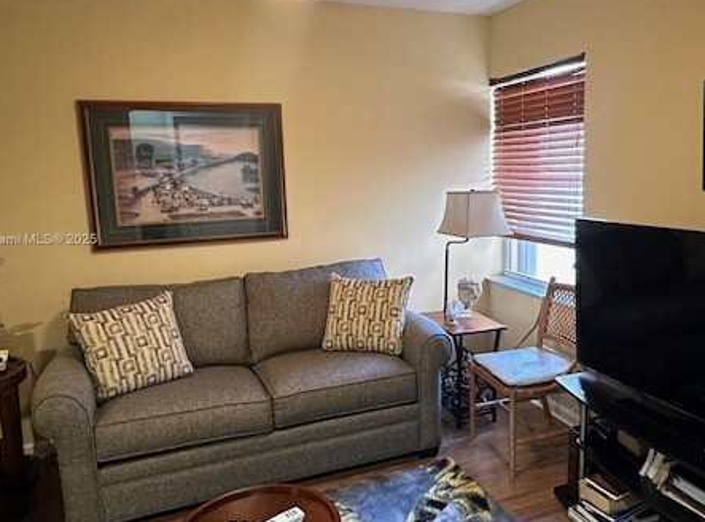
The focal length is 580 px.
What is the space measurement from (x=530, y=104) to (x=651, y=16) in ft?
3.50

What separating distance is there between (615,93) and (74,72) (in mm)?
2832

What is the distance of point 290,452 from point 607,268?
1.67 m

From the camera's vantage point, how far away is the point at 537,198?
140 inches

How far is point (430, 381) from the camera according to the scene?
295cm

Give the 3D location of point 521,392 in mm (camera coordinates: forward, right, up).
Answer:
(2837, 845, -653)

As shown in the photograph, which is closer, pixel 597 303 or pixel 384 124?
pixel 597 303

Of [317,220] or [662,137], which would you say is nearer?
[662,137]

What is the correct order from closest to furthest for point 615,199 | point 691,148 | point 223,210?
point 691,148
point 615,199
point 223,210

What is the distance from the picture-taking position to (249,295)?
3.31m

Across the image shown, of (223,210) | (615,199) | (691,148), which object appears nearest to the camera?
(691,148)

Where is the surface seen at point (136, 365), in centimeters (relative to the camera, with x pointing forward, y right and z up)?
(282, -100, -48)

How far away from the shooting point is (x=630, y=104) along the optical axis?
2.69m

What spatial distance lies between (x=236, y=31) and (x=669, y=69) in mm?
2345

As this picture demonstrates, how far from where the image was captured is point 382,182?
12.5ft

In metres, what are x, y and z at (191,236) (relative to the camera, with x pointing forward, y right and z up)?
(3.47, -0.93, 0.15)

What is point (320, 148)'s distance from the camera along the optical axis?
11.9 feet

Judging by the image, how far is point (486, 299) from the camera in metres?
4.13

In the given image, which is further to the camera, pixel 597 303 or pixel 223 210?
pixel 223 210

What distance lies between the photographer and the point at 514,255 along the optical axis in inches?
157

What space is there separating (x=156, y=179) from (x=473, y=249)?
2.12 metres

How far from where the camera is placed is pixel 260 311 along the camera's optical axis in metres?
3.27

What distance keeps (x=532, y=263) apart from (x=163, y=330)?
2.35 metres
